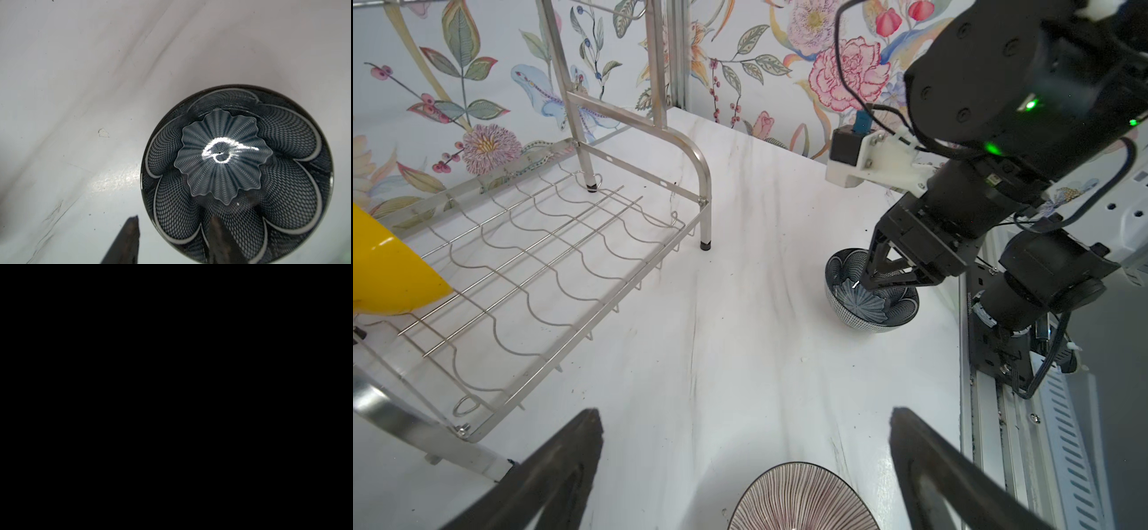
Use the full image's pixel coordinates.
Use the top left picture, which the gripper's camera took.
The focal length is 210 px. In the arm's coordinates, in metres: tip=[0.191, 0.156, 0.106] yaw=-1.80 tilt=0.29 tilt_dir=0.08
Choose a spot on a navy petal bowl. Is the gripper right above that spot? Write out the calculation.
Navy petal bowl: at (237, 165)
Spot straight below the gripper: (178, 157)
Error right in the picture ≈ 0.050 m
Error up in the picture ≈ -0.011 m
Picture right, in the arm's axes = (cos(yaw), sin(yaw)) = (cos(-1.80), sin(-1.80)) = (-0.227, -0.974)
Picture up, in the arm's axes = (-sin(yaw), cos(yaw)) = (0.974, -0.227)
Move = error right × picture right + error up × picture up = 0.050 × (-0.227, -0.974) + (-0.011) × (0.974, -0.227) = (-0.022, -0.046) m
Goal = tip + move = (0.191, 0.156) + (-0.022, -0.046) = (0.169, 0.110) m
Length of the move = √((-0.022)² + (-0.046)²) = 0.051 m
Lined up (within 0.02 m)? 0.051 ≥ 0.02, so no
